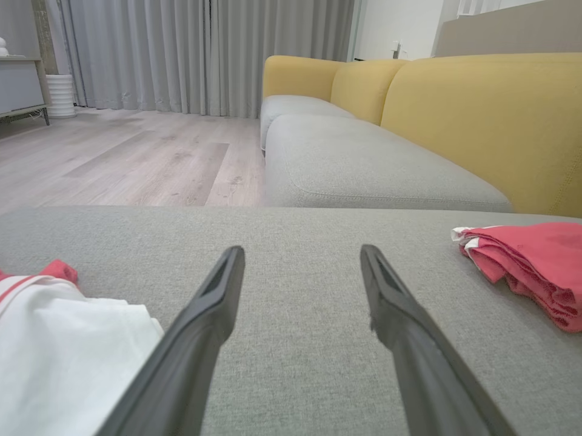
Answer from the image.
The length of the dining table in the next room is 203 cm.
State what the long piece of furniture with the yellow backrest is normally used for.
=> It is normally used for sitting or lounging on.
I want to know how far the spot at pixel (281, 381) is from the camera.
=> 17.7 centimeters.
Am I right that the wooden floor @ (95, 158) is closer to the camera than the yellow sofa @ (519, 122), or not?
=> No.
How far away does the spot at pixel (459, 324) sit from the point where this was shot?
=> 22.6 centimeters.
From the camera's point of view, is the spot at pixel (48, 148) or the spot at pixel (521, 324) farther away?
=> The spot at pixel (48, 148).
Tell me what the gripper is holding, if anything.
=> The gripper is not holding anything; its fingers are open and empty.
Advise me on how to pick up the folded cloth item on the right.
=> Grip it gently through all of its layers and lift it slowly so that it stays folded.
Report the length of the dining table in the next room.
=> The dining table in the next room is 203 cm long.
